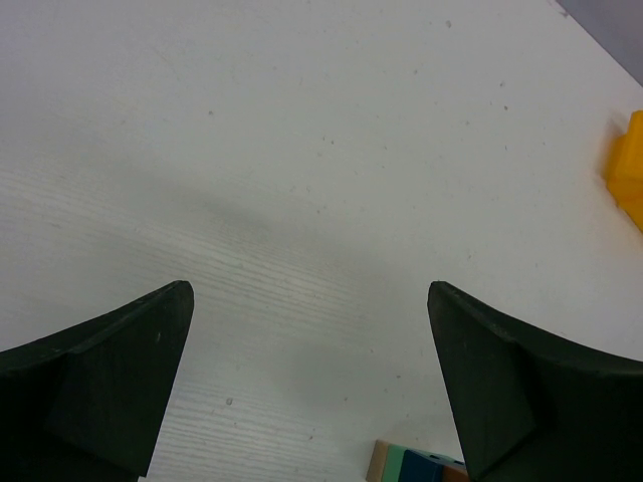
<question>How far from the camera would you say the spot at pixel (557,21) is? (in cm) Format: JSON</question>
<answer>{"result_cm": 50.3}</answer>
<question>i need the depth for the spot at pixel (521,124)
(in cm) Format: JSON</question>
<answer>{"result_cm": 43.5}</answer>
<question>what is distance of the spot at pixel (438,426) to the camera
(in cm) Format: JSON</question>
<answer>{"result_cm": 31.8}</answer>
<question>Can you tell me whether the spot at pixel (308,232) or the spot at pixel (125,429) is closer to the camera? Format: JSON</question>
<answer>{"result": "spot at pixel (125,429)"}</answer>
<question>Let me know the depth of the spot at pixel (215,44). (in cm) Format: JSON</question>
<answer>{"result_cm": 26.7}</answer>
<question>Please verify whether the lens is less than 50 cm from the spot at pixel (62,171). Format: JSON</question>
<answer>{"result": true}</answer>
